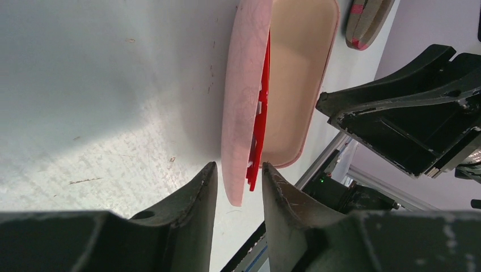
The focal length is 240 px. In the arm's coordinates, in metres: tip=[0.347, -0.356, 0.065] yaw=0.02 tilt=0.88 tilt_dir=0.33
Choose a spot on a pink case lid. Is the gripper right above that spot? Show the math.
Pink case lid: pixel (244, 85)
Where the gripper would land: (232, 162)
Gap right in the image ≈ 0.009 m
Gap up in the image ≈ 0.049 m
Image right, in the arm's axes = (cos(yaw), sin(yaw)) = (cos(0.02), sin(0.02)) = (1.000, 0.020)
Image up, in the arm's axes = (-sin(yaw), cos(yaw)) = (-0.020, 1.000)
Move = gap right · image right + gap up · image up = 0.009 · (1.000, 0.020) + 0.049 · (-0.020, 1.000) = (0.008, 0.049) m
Goal = tip + move = (0.347, -0.356) + (0.008, 0.049) = (0.355, -0.307) m
Length of the move = √(0.008² + 0.049²) = 0.050 m
Lined up (within 0.02 m)? 0.050 ≥ 0.02, so no
